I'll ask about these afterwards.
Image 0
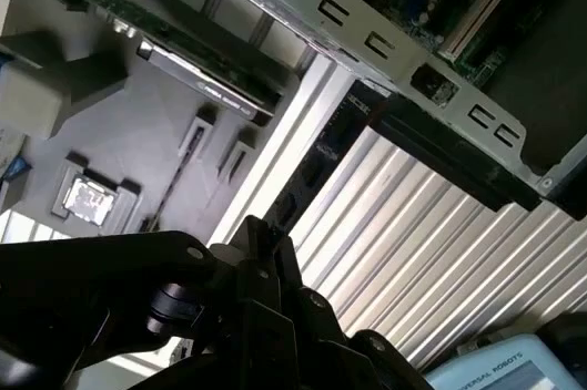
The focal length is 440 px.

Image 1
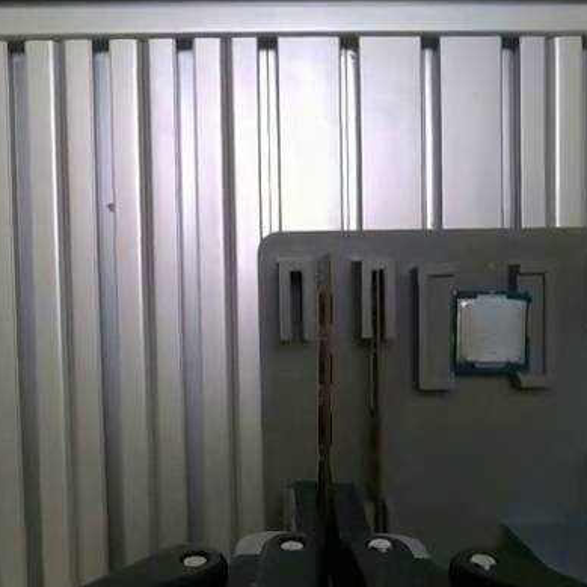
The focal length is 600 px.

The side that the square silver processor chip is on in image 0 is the left.
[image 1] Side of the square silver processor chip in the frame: right.
